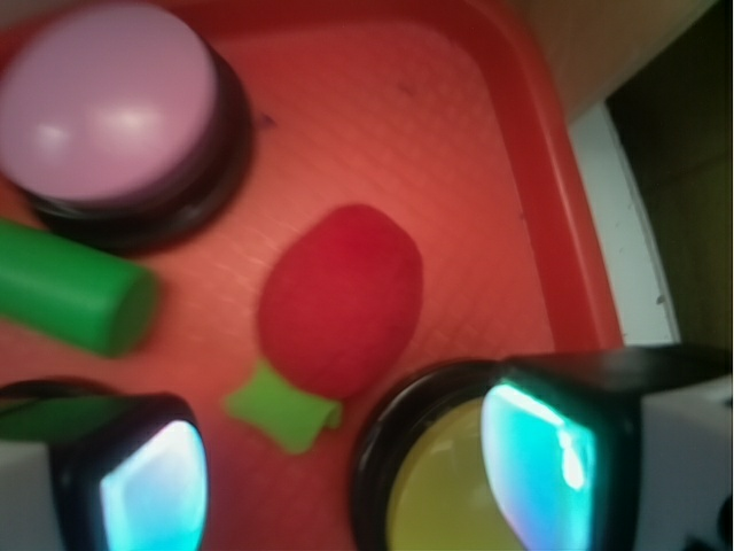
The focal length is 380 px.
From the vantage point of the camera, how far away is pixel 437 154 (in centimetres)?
14.6

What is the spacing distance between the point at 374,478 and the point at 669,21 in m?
0.158

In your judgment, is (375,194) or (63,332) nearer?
(63,332)

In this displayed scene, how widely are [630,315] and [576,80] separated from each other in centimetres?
9.3

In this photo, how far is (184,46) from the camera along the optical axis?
108 millimetres

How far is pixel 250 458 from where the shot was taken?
123mm

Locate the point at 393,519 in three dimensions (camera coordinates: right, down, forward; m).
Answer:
(0.012, 0.064, 0.098)

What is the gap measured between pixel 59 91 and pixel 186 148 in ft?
0.137

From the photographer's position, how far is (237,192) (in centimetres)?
13.6

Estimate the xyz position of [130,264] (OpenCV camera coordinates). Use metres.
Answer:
(-0.066, -0.005, 0.111)

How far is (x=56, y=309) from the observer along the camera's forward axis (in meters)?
0.101

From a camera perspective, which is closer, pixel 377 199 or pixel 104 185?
pixel 104 185

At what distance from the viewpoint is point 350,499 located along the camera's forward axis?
0.120 meters

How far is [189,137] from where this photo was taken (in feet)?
0.354

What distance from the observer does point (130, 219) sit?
0.113 metres

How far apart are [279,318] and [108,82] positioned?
0.278 ft

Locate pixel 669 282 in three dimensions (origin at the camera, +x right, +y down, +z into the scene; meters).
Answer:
(0.135, 0.001, 0.150)

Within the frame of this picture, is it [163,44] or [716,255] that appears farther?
[716,255]

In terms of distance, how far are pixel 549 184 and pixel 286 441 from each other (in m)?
0.127

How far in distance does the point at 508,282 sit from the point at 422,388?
54 mm

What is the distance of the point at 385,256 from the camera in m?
0.101
